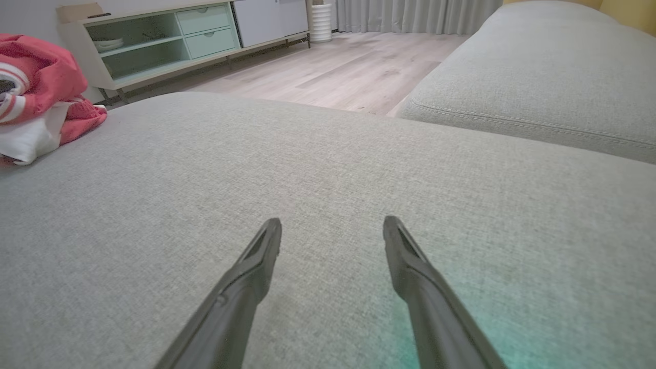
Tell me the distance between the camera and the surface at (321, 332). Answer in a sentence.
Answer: Seen from the camera, the surface at (321, 332) lies at a depth of 3.8 inches.
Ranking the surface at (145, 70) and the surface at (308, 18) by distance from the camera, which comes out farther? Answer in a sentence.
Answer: Out of the surface at (145, 70) and the surface at (308, 18), the one further from the camera is the surface at (308, 18).
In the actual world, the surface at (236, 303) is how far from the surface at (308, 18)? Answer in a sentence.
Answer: In the real scene, the surface at (236, 303) and the surface at (308, 18) are separated by 125.7 inches, point to point.
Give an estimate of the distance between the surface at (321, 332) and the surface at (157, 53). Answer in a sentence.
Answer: The distance from the surface at (321, 332) to the surface at (157, 53) is 95.2 inches.
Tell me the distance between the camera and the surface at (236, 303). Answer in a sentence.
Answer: The image puts the surface at (236, 303) at a depth of 2.8 inches.
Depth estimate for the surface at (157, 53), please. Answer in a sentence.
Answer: Seen from the camera, the surface at (157, 53) lies at a depth of 71.0 inches.
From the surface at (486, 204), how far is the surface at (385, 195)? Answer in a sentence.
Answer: The distance separating the surface at (486, 204) and the surface at (385, 195) is roughly 2.2 inches.
